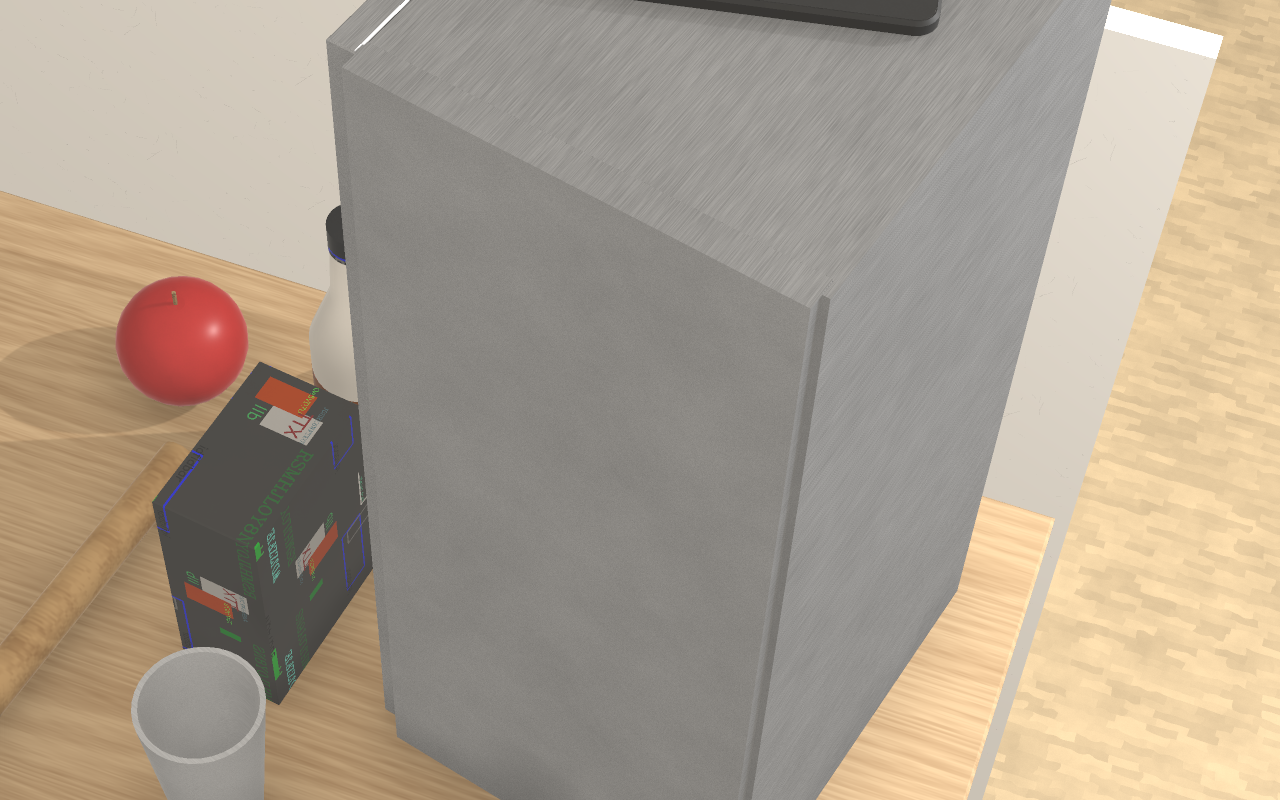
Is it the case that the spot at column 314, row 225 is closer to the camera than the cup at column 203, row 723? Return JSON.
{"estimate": false}
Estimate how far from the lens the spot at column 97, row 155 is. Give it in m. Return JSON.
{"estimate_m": 1.93}
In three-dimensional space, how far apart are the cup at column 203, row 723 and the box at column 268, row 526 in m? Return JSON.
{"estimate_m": 0.13}
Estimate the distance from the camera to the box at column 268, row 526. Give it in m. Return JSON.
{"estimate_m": 1.27}
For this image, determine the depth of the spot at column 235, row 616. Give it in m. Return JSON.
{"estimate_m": 1.33}
